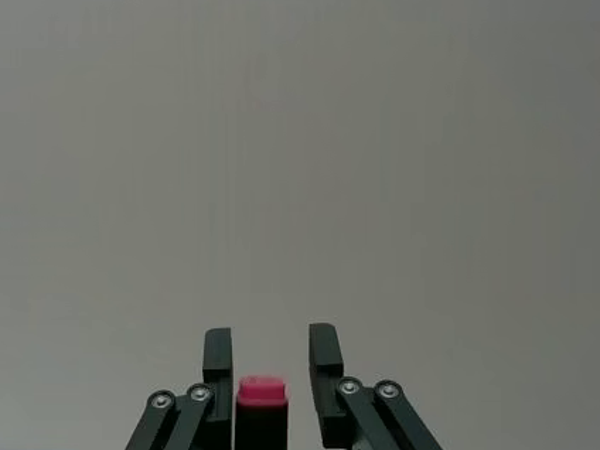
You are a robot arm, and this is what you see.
Query: Tell me how far into the scene the spot at <473, 53> sits, measured from the camera. (Unit: mm) Answer in a sentence.
Result: It's about 271 mm away.
Query: How much is the distance from the spot at <62, 101> to the spot at <487, 296>, in mm? Answer in a sentence.
Result: That's roughly 255 mm.
Query: Camera-to-spot at <357, 108> range, in mm? Tell me briefly.
Result: 284 mm, roughly.
Query: What is the direct line distance between the spot at <320, 109> and the spot at <473, 53>, in mm? Tell me briefly.
Result: About 79 mm.
Query: Where along the depth axis is the spot at <62, 101>, counting from the camera, in mm? Tell me briefly.
Result: Maybe 294 mm.
Query: What distance separates the spot at <88, 248> from the camera, in mm? Answer in a sentence.
Result: The spot at <88, 248> sits about 321 mm away.
Query: how far the spot at <357, 108> from the spot at <88, 248>
(Unit: mm) Tell me briefly.
Result: 174 mm or so.
